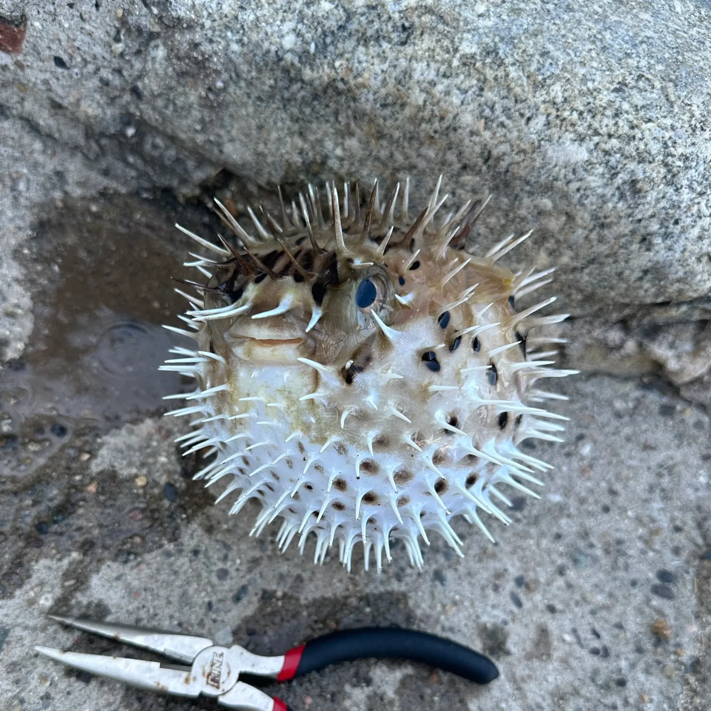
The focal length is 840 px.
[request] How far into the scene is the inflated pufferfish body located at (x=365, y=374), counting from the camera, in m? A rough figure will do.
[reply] 0.26
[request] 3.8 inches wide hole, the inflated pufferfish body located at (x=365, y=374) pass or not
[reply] no
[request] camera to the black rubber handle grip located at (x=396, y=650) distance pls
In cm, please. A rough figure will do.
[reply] 35
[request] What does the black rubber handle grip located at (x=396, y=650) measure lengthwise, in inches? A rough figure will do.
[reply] 3
